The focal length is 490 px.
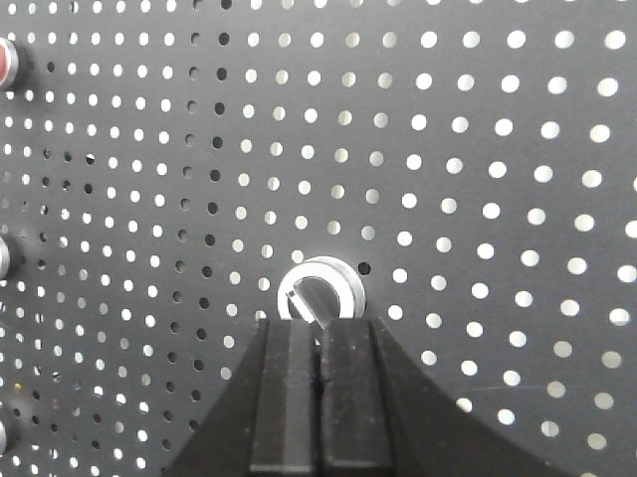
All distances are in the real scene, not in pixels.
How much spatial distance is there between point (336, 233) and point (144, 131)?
112 mm

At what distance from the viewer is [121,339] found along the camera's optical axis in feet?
0.871

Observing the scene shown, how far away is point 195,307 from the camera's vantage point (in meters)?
0.246

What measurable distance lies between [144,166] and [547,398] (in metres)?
0.209

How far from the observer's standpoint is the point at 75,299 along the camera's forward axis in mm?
275

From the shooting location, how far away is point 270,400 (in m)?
0.084

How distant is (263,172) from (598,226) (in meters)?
0.138

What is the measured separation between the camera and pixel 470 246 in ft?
0.649

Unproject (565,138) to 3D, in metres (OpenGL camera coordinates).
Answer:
(0.092, 0.031, -0.183)

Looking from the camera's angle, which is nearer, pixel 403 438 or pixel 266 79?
pixel 403 438

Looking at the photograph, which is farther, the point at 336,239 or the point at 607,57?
the point at 336,239

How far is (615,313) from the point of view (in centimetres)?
18.1

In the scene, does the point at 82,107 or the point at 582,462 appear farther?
the point at 82,107

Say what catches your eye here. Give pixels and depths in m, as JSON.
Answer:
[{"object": "black lever", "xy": [320, 289], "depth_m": 0.203}]

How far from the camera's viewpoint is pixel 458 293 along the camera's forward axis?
20.1 centimetres

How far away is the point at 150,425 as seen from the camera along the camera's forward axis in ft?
0.861

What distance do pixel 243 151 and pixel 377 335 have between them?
0.145 m

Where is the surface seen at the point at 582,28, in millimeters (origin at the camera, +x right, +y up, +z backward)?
(96, 70, -179)
